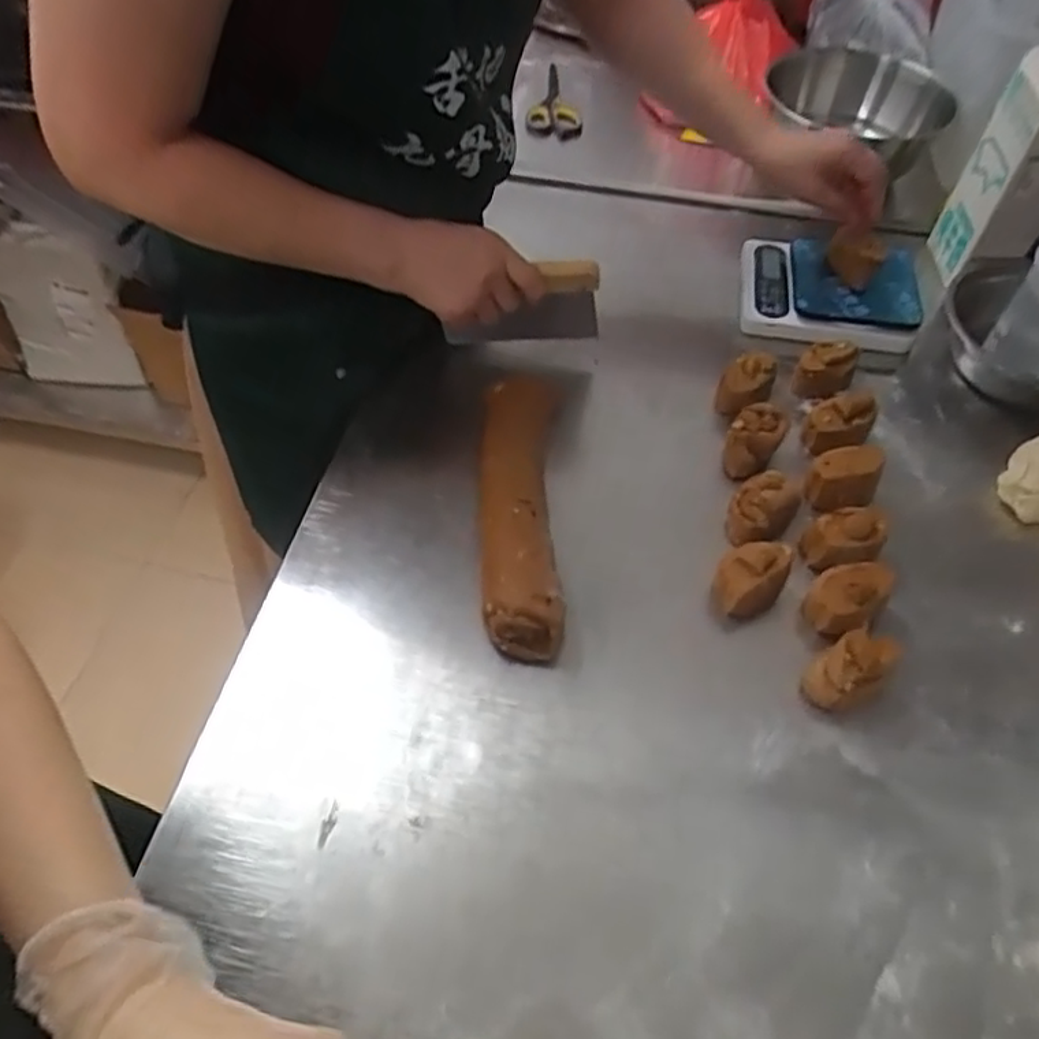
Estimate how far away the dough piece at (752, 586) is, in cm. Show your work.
Edges: (711, 582), (786, 582)
Physical size ≈ 5.8 cm
Size in the image = 786 − 711 = 75 px
Focal length ≈ 780 px
Distance from the camera = focal length × physical size / size in the image = 780 × 5.8 / 75 = 60.3 cm
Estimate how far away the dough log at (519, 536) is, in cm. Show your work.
Edges: (512, 376), (525, 663)
Physical size ≈ 23.9 cm
Size in the image = √((525 − 512)² + (663 − 376)²) = 287 px
Distance from the camera = focal length × physical size / size in the image = 780 × 23.9 / 287 = 65.0 cm
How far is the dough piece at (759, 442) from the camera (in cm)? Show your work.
Edges: (773, 404), (728, 479)
Physical size ≈ 7.8 cm
Size in the image = √((773 − 728)² + (479 − 404)²) = 87 px
Distance from the camera = focal length × physical size / size in the image = 780 × 7.8 / 87 = 69.9 cm
